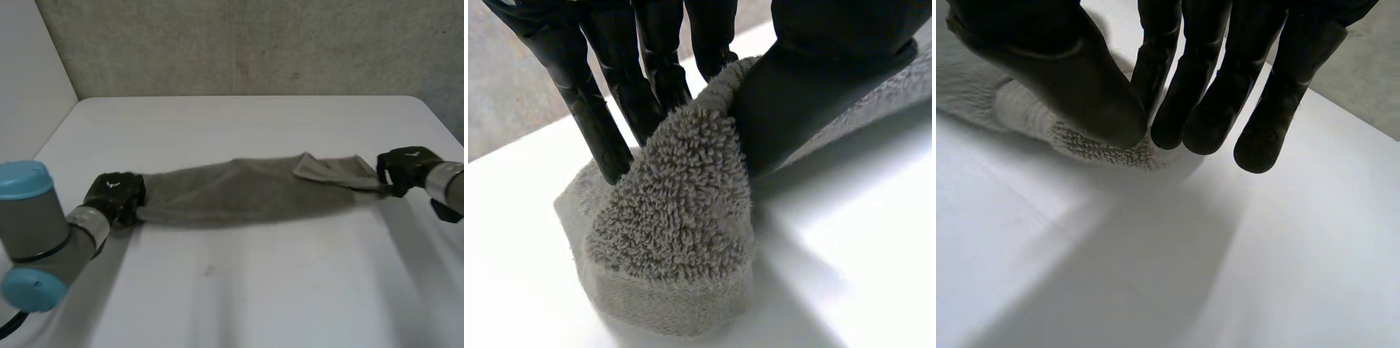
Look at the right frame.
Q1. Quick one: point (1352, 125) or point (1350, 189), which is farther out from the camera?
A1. Point (1352, 125).

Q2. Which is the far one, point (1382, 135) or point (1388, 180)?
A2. Point (1382, 135).

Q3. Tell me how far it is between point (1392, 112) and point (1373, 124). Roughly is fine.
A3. ~0.03 metres.

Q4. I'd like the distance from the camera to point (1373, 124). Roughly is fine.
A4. ~0.53 metres.

